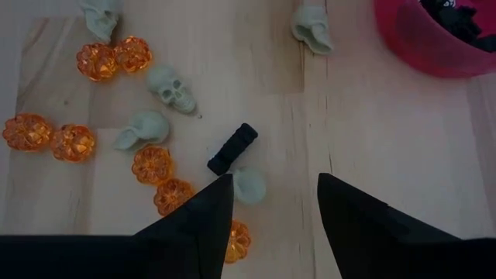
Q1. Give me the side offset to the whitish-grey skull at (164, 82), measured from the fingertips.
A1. left: 61 mm

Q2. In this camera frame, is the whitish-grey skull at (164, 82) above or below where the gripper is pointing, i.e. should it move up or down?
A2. up

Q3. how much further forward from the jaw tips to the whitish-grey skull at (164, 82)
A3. around 54 mm

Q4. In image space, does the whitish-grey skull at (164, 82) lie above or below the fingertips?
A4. above

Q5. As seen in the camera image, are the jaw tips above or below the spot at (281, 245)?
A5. above

